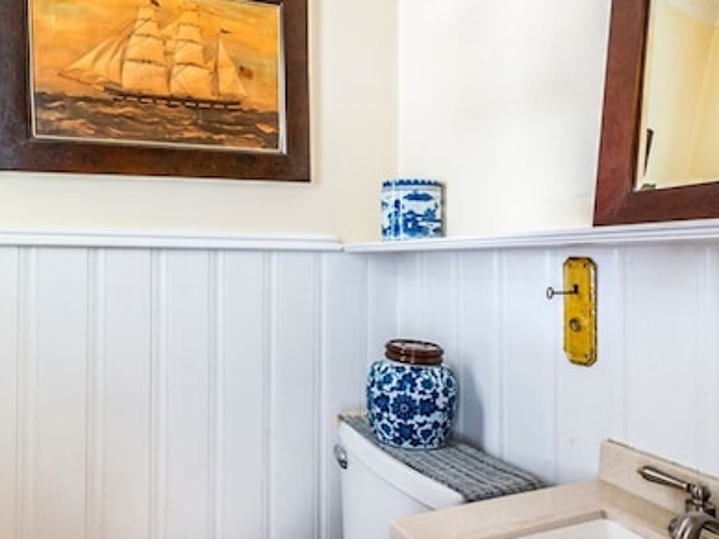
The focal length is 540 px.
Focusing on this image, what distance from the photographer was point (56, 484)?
1103 mm

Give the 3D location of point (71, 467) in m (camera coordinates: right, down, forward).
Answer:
(-0.63, 0.43, 1.12)

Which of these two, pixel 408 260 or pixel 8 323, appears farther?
pixel 408 260

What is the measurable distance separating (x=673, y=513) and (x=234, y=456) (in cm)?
88

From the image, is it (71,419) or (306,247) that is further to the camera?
(306,247)

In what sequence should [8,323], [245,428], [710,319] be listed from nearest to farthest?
[710,319] → [8,323] → [245,428]

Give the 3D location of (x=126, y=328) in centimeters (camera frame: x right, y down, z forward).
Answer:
(-52, 13, 116)

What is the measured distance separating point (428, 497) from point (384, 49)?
1112 millimetres

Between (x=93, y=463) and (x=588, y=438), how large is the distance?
100 cm

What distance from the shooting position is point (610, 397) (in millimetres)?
922

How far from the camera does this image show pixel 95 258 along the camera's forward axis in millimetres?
1134

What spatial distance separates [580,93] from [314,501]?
3.56 feet

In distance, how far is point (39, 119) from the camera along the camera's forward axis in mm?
1078

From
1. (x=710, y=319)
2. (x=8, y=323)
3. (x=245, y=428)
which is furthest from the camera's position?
(x=245, y=428)

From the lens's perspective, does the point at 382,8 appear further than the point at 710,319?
Yes

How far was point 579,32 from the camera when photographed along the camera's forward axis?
3.20 feet

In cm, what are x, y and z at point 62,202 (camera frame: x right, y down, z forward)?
(-65, -14, 111)

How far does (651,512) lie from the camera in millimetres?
812

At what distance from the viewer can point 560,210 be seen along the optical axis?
1008 millimetres

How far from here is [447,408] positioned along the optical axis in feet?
3.69

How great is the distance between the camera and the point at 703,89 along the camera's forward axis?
771mm

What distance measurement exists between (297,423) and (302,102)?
0.80 meters

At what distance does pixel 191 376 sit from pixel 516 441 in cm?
72
